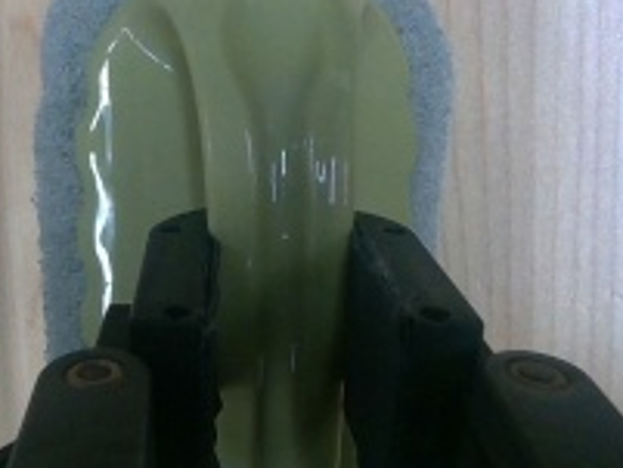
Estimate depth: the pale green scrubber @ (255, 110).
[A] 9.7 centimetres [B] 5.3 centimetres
[A] 9.7 centimetres
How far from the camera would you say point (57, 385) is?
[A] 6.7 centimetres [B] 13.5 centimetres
[A] 6.7 centimetres
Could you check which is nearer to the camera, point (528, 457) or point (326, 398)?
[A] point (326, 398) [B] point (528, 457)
[B] point (528, 457)
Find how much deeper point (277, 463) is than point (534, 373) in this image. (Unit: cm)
2.2 centimetres
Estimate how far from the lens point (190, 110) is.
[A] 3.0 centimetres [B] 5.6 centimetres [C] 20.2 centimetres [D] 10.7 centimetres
[D] 10.7 centimetres
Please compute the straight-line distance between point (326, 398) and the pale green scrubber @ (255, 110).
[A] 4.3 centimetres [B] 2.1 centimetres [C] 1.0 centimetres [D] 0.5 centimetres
[A] 4.3 centimetres
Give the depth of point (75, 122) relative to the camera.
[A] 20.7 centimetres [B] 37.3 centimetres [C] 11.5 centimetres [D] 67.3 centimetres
[C] 11.5 centimetres
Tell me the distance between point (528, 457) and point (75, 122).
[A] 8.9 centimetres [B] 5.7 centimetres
[A] 8.9 centimetres
